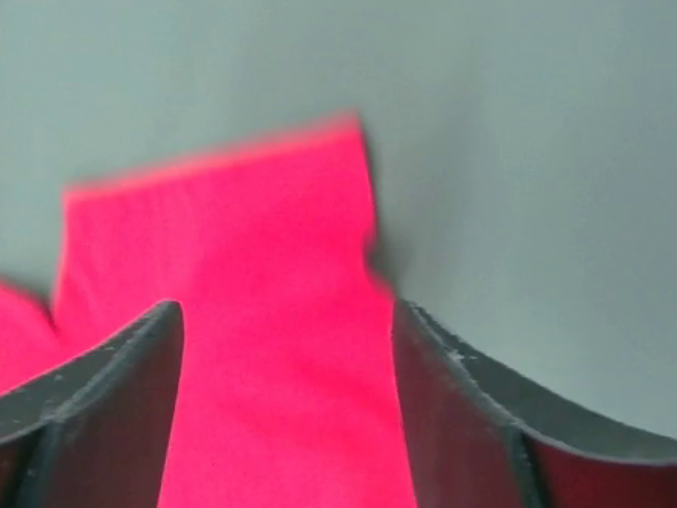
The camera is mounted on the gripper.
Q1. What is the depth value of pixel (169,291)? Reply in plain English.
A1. From where the picture was taken, pixel (169,291) is about 29.6 cm away.

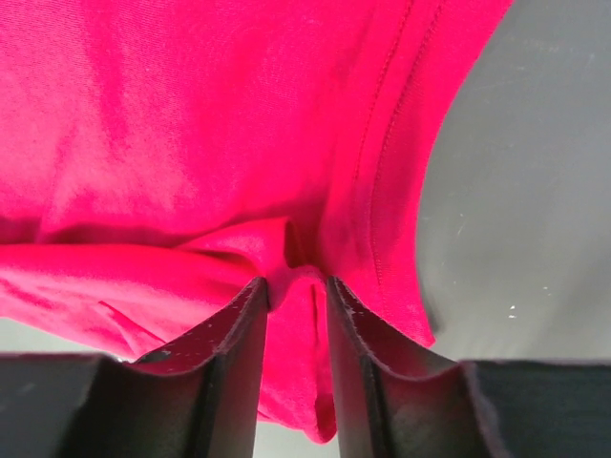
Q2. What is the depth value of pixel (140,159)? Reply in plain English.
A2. From where the picture was taken, pixel (140,159) is about 15.2 cm away.

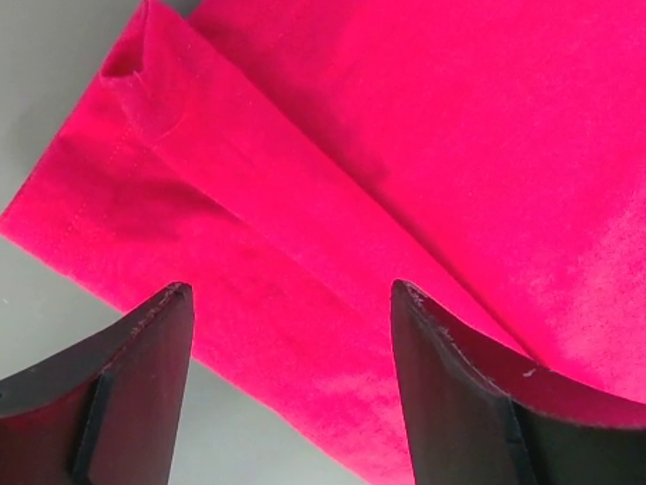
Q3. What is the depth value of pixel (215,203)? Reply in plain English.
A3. From where the picture was taken, pixel (215,203) is about 16.2 cm away.

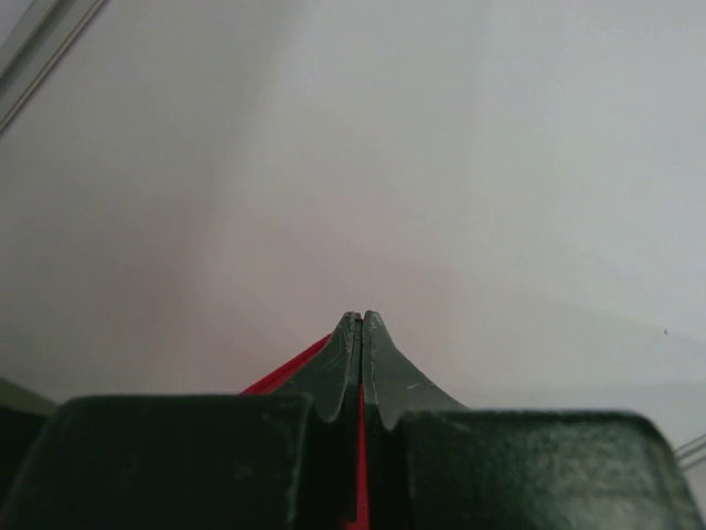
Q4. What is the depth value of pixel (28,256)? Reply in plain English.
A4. From where the picture was taken, pixel (28,256) is about 46.6 cm away.

